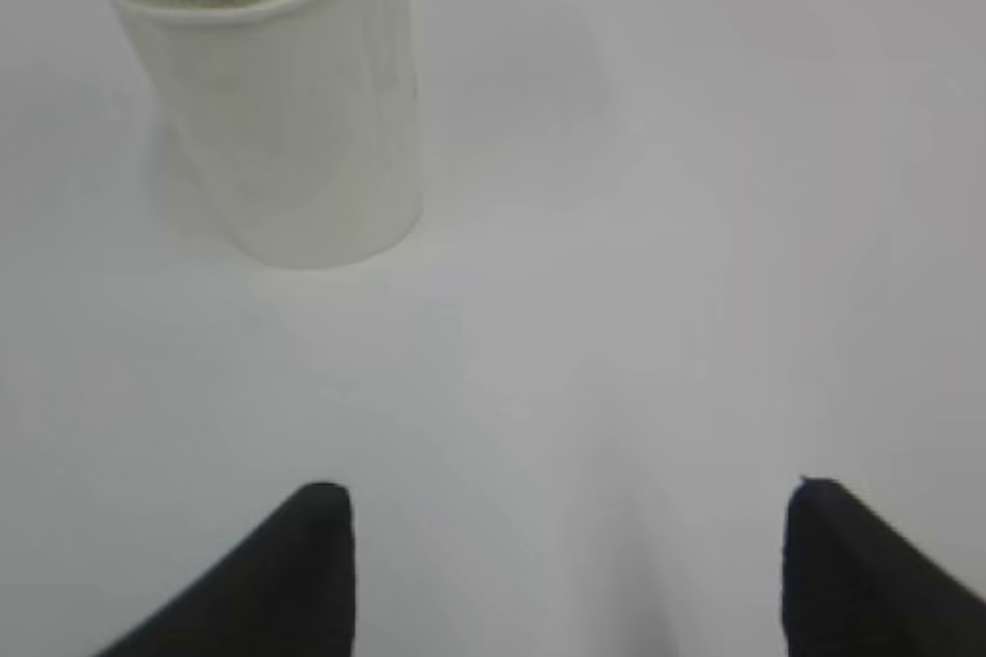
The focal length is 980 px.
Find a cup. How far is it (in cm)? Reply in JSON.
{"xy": [272, 60], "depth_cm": 19.4}
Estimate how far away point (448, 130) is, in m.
0.283
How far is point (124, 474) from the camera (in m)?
0.212
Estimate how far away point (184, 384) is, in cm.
22.7
